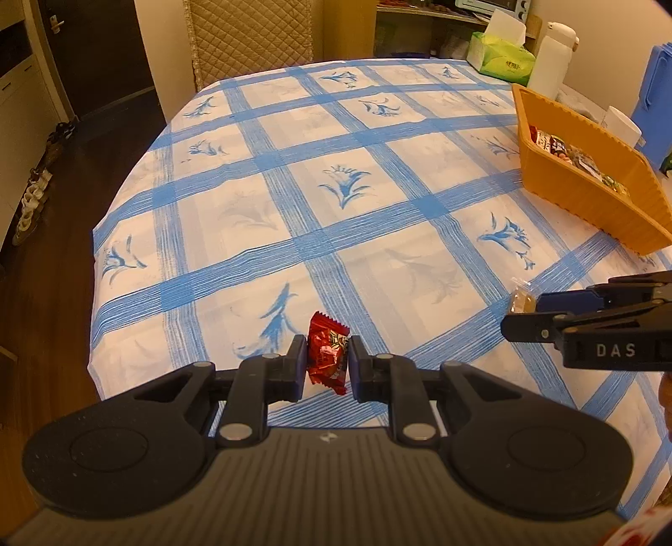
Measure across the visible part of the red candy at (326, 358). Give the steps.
Real span: about 3.4 cm
Edges: (325, 386), (329, 317)
Span in pixels = sqrt((329 - 325)^2 + (386 - 317)^2) = 69 px
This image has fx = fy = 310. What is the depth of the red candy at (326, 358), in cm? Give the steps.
Distance from the camera = focal length * real span / span in pixels = 310 * 3.4 / 69 = 15.3 cm
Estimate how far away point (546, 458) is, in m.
0.04
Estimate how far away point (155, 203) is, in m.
0.27
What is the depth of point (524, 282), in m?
0.23
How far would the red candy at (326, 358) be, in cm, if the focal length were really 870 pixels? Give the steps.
Distance from the camera = focal length * real span / span in pixels = 870 * 3.4 / 69 = 42.9 cm
